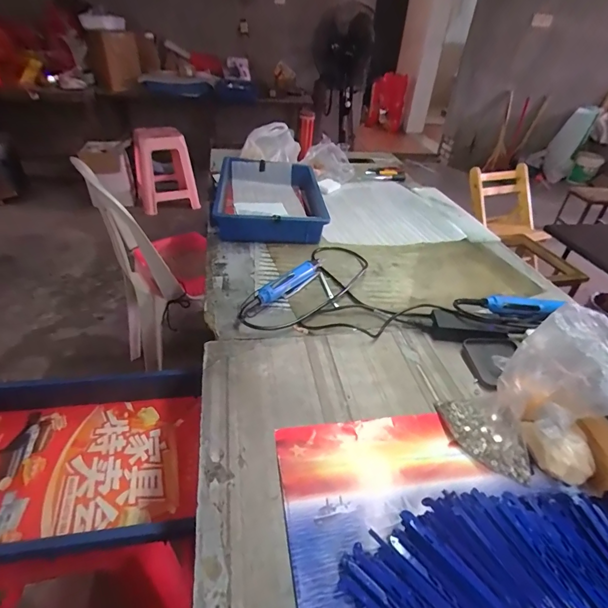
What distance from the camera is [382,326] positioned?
2.400 feet

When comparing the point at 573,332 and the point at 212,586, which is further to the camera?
the point at 573,332

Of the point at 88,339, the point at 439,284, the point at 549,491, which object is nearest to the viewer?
the point at 549,491

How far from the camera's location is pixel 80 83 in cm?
216.3

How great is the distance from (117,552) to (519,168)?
2.445m

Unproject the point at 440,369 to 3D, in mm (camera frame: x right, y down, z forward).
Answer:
(240, 116, 667)

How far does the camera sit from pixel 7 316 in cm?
157.1

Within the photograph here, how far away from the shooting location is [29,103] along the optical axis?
200.0 cm

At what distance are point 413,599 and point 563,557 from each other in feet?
0.565

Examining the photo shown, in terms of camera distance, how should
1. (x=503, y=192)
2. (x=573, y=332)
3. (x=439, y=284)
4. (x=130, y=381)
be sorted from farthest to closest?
(x=503, y=192)
(x=439, y=284)
(x=130, y=381)
(x=573, y=332)

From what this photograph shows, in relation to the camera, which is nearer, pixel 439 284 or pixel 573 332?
pixel 573 332

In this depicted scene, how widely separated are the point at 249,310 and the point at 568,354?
0.506 metres

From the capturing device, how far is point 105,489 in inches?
24.00

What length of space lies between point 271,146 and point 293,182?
226 mm

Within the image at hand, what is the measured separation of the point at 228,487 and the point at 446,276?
2.212 ft

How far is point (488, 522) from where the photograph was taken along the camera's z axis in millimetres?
419

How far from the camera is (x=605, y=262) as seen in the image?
154.3 cm

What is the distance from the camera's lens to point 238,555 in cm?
40.3

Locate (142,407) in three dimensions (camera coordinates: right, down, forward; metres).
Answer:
(-0.313, 0.201, 0.735)

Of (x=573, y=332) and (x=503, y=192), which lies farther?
(x=503, y=192)

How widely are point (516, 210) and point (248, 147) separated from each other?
1598 millimetres

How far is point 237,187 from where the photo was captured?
4.172 feet

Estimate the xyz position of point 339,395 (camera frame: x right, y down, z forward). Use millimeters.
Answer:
(55, 142, 588)
